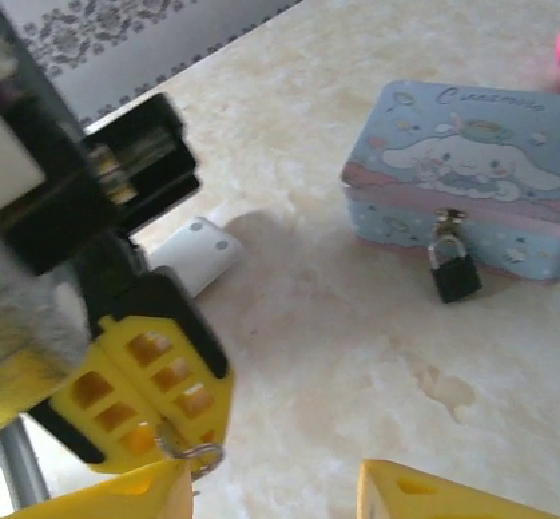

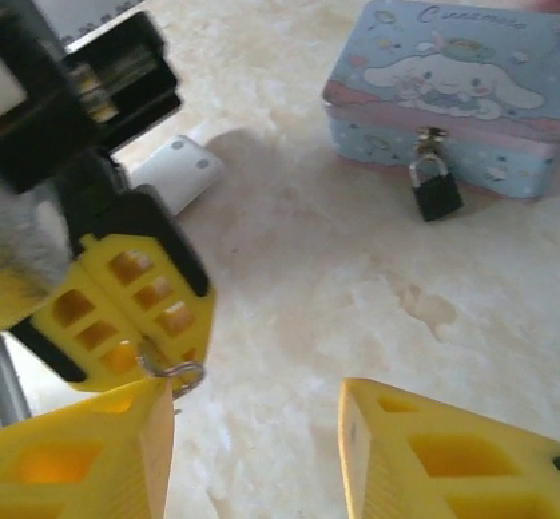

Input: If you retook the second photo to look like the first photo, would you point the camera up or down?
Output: Up
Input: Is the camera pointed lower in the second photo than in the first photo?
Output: Yes
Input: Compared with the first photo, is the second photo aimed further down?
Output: Yes
